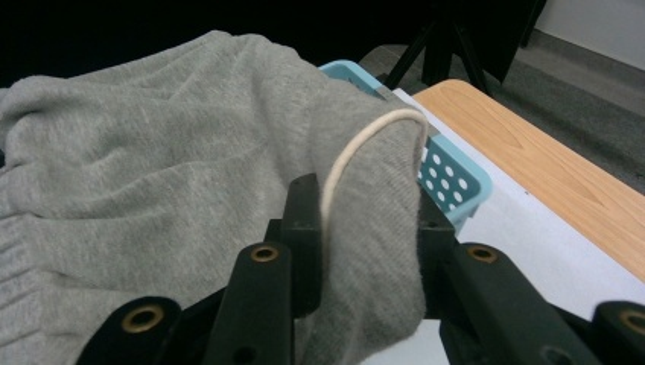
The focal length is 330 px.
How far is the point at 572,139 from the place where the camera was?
1167 mm

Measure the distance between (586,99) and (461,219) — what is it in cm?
143.8

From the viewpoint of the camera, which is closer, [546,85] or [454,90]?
[454,90]

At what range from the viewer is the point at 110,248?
0.440 feet

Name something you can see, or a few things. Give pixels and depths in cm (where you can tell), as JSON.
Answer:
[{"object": "garment", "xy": [152, 206], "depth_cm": 15.2}, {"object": "cream drawstring", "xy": [358, 140]}]

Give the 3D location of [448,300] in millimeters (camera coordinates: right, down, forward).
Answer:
(28, 26, 72)

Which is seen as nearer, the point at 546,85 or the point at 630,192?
the point at 630,192

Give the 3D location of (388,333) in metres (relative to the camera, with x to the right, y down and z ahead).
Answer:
(0.016, 0.035, 0.076)

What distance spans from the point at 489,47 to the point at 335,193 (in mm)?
1300

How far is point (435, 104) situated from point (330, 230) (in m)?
0.401

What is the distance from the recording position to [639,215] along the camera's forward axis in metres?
0.308

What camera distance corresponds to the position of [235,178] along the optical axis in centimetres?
16.3

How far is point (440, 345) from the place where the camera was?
0.792 feet

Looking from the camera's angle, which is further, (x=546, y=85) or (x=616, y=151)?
(x=546, y=85)

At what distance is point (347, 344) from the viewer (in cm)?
7.6

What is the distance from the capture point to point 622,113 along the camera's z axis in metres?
1.212

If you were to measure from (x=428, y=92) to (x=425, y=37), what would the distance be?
2.976ft

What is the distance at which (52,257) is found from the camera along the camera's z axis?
0.133 meters
